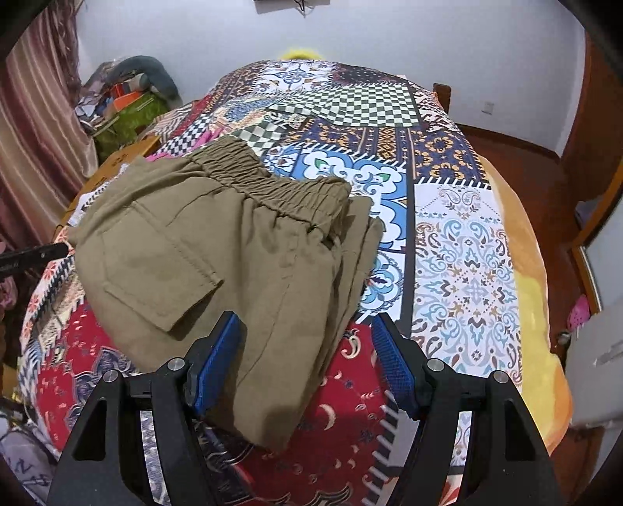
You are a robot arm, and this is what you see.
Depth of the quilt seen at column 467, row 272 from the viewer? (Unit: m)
0.164 m
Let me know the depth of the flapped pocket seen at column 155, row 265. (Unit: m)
0.128 m
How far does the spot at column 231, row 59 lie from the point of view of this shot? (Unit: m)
1.084 m
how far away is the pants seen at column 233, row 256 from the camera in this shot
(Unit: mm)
145 mm
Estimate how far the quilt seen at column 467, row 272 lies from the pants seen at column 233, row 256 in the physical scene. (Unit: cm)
17.8 cm
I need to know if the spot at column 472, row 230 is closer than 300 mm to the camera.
yep
